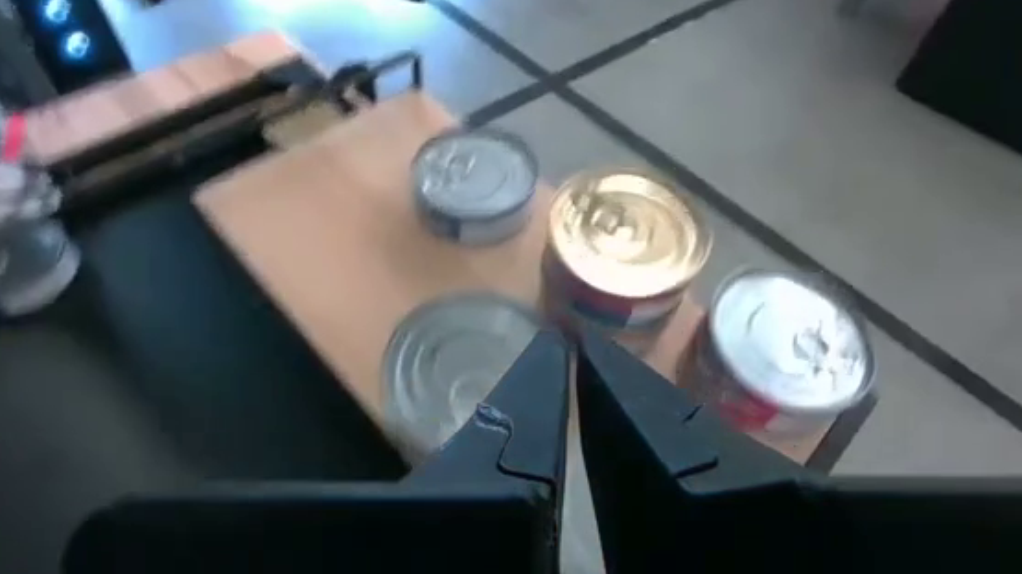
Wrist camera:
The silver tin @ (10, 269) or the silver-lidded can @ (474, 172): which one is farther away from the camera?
the silver tin

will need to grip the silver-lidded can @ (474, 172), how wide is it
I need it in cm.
7.9 cm

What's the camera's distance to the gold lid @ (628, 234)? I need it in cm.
31.2 cm

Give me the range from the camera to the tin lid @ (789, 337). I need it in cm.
30.4 cm

